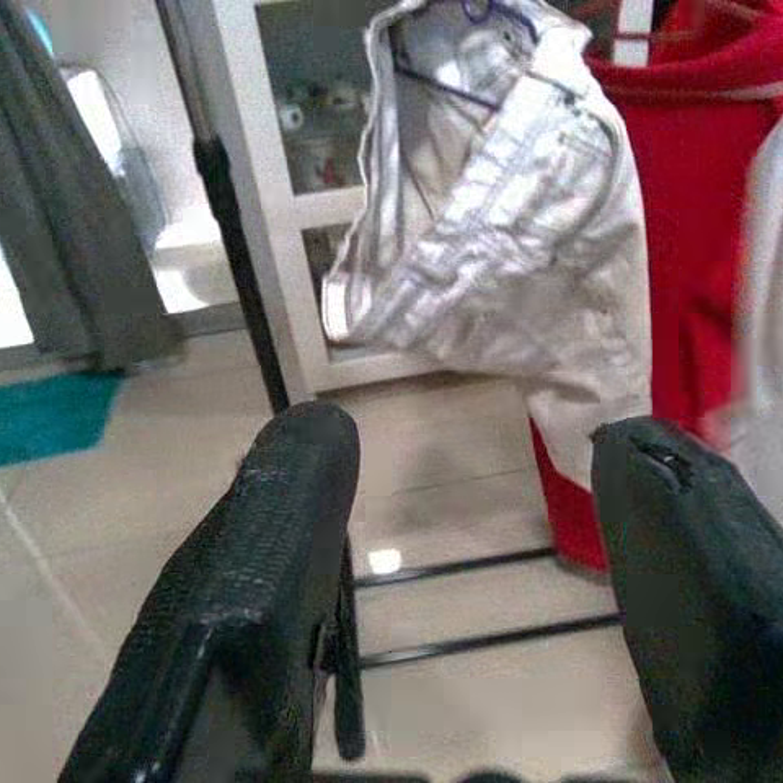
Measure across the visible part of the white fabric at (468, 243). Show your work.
True size ≈ 22.6 cm
Endpoints: (345, 243), (645, 243)
Size in the image = 645 - 345 = 300 px
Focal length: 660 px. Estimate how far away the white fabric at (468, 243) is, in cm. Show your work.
Distance = focal length * true size / size in the image = 660 * 22.6 / 300 = 49.7 cm
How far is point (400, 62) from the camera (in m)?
0.51
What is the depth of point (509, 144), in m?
0.44
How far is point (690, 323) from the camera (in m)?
0.59
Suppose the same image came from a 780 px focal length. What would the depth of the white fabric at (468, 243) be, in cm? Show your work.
Distance = focal length * true size / size in the image = 780 * 22.6 / 300 = 58.8 cm
